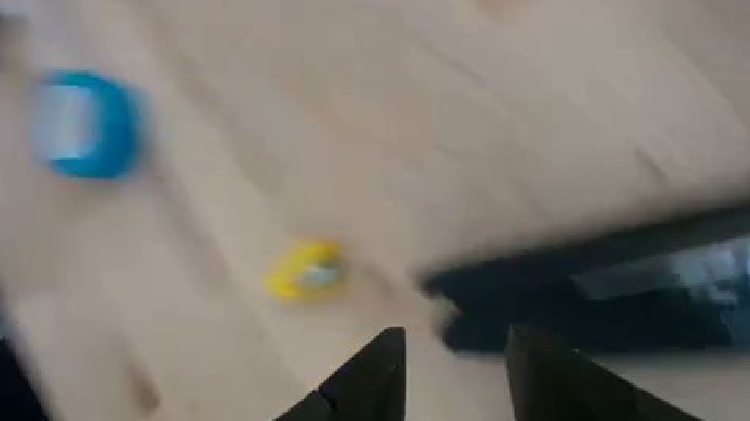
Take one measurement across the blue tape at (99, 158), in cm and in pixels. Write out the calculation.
Real size ≈ 6.1 cm
Opposite edges: (86, 72), (86, 177)
Apparent size = 177 - 72 = 105 px
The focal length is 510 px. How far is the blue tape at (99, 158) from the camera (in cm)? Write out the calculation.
Depth = focal length × real size / apparent size = 510 × 6.1 / 105 = 29.6 cm
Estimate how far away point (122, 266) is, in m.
0.322
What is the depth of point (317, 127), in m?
0.266
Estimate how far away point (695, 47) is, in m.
0.201
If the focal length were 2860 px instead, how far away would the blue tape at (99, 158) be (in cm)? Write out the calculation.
Depth = focal length × real size / apparent size = 2860 × 6.1 / 105 = 166.2 cm
